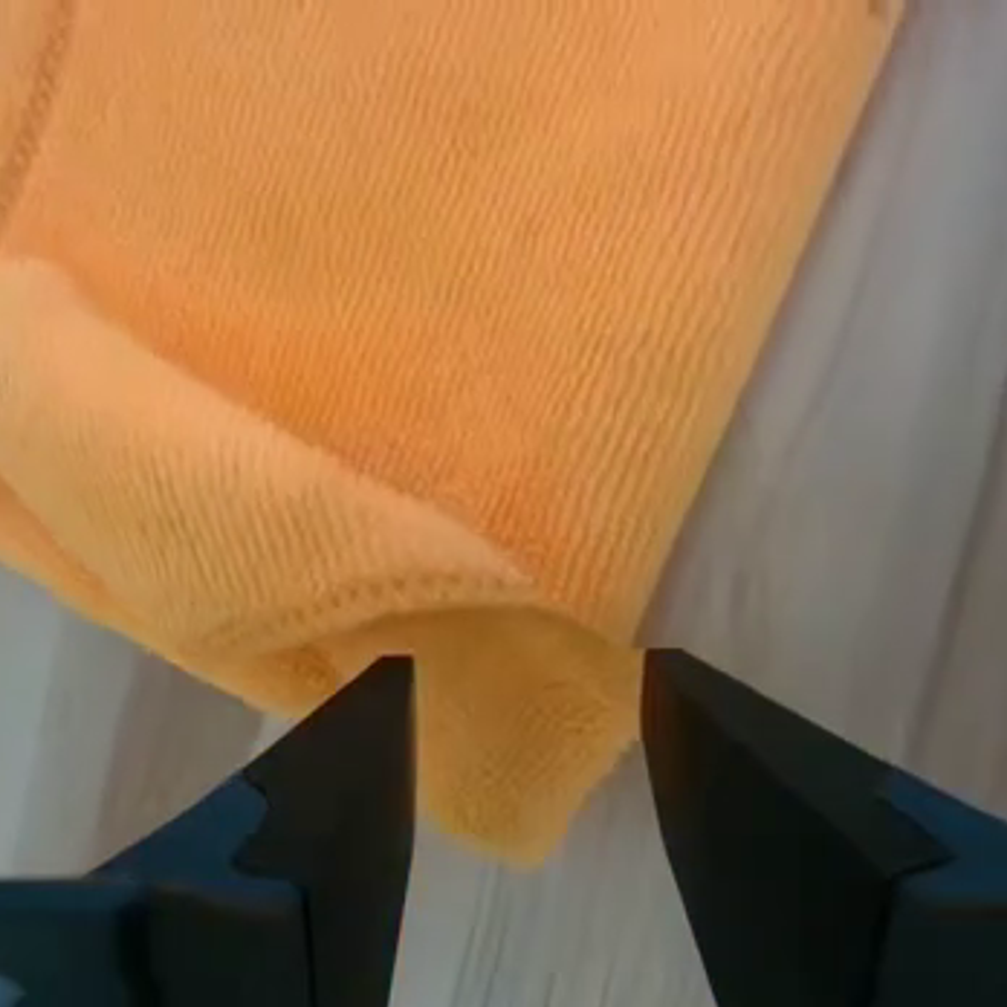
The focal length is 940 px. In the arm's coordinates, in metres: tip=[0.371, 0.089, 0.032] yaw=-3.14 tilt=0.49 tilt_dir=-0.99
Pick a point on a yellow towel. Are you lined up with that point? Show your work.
Yellow towel: pixel (276, 305)
Where the gripper would land: (561, 672)
Error right in the image ≈ -0.047 m
Error up in the image ≈ 0.058 m
Image right, in the arm's axes = (cos(yaw), sin(yaw)) = (cos(-3.14), sin(-3.14)) = (-1.000, -0.002)
Image up, in the arm's axes = (-sin(yaw), cos(yaw)) = (0.002, -1.000)
Move = error right × image right + error up × image up = -0.047 × (-1.000, -0.002) + 0.058 × (0.002, -1.000) = (0.047, -0.058) m
Target = tip + move = (0.371, 0.089) + (0.047, -0.058) = (0.418, 0.031) m
Distance to move = √(0.047² + (-0.058)²) = 0.075 m
Lined up (within 0.02 m)? 0.075 ≥ 0.02, so no
